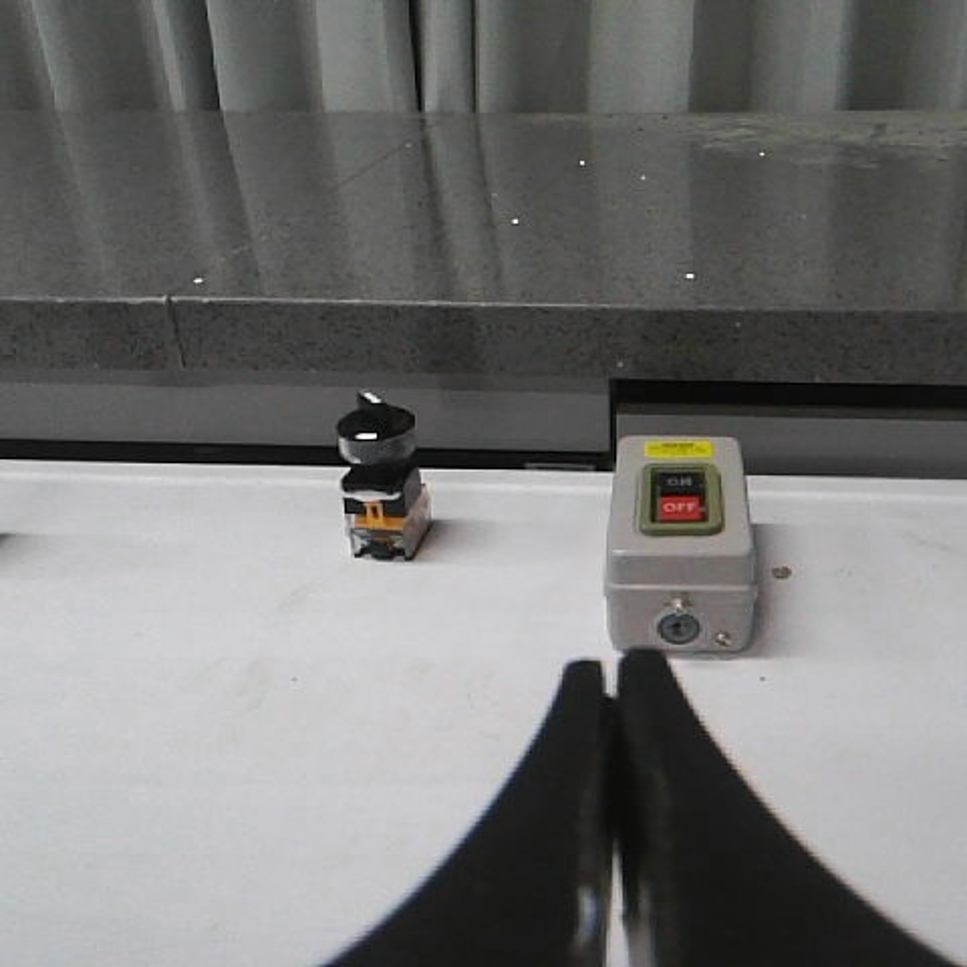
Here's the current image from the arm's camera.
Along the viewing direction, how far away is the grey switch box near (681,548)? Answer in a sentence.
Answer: Relative to the camera, the grey switch box near (681,548) sits at a depth of 381 millimeters.
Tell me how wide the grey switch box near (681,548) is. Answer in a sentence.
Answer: To fit around the grey switch box near (681,548), the fingers should spread 56 millimeters.
